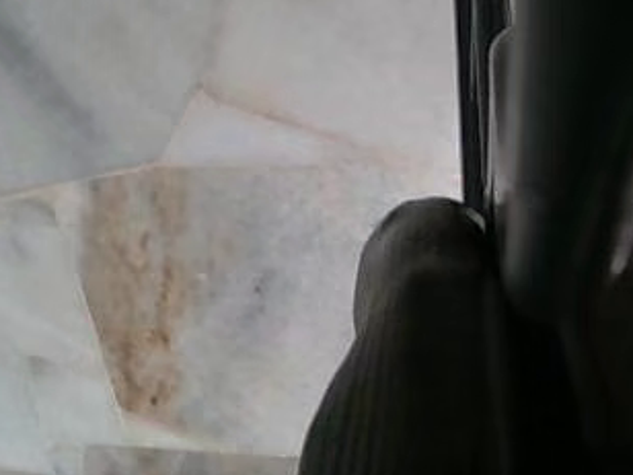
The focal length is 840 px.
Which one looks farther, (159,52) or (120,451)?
(120,451)

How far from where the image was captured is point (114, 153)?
779mm

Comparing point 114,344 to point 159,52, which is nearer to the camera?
point 159,52

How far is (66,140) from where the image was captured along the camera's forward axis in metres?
0.789

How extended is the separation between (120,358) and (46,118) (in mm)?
261

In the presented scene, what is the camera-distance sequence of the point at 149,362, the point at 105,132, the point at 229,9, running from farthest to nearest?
the point at 149,362 → the point at 105,132 → the point at 229,9

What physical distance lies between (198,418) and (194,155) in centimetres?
30.3

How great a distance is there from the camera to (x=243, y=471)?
929 mm

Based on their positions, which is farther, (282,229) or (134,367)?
(134,367)

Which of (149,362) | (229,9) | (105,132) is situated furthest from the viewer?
(149,362)

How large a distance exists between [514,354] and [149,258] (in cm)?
78.0

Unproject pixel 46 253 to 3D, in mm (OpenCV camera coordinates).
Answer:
(-260, 14, 862)

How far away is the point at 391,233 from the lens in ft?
0.286

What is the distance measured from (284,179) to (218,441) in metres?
0.327

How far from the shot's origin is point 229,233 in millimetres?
783

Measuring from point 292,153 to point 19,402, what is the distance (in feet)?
1.507

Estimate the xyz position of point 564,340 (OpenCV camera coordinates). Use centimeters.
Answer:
(2.0, 0.8, 6.5)

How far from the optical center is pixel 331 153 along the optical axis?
2.324 feet

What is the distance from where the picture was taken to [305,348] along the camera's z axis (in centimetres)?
82.5

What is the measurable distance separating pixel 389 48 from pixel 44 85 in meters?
0.319

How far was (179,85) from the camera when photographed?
2.365 feet

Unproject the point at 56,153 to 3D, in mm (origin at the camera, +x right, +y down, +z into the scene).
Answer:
(-235, -79, 799)

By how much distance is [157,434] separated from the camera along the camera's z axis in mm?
937
